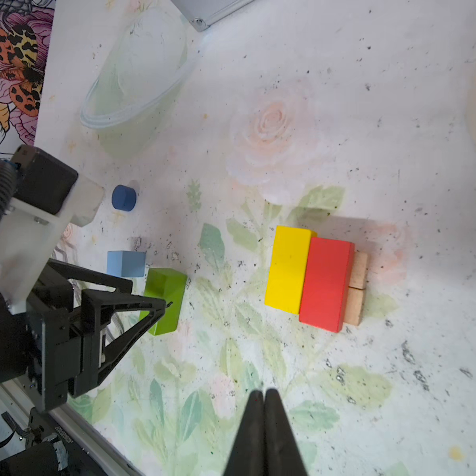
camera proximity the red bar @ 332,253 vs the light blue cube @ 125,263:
The red bar.
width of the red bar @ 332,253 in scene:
3.0 cm.
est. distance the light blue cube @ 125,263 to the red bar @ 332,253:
24.3 cm.
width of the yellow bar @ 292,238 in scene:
2.8 cm.
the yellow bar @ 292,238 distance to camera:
20.4 cm.
